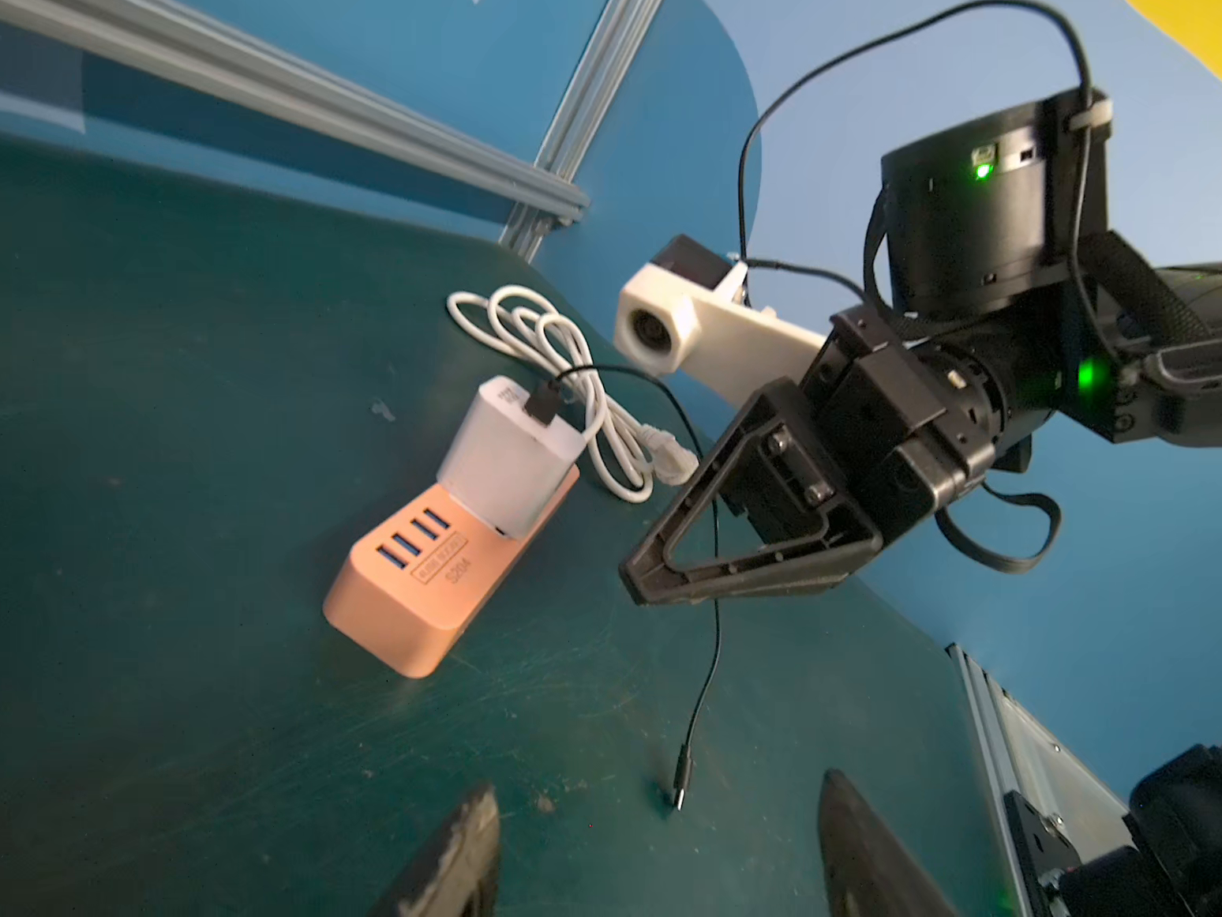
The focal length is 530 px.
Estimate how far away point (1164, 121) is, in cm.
43.9
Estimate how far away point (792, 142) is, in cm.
52.7
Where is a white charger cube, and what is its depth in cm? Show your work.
Pixel: (507, 460)
Edge pixels: (461, 426), (557, 489)
Size in pixels = √((557 - 461)² + (489 - 426)²) = 115 px
True size ≈ 4.8 cm
Depth = focal length · true size / size in pixels = 530 · 4.8 / 115 = 22.1 cm
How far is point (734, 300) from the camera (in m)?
0.200
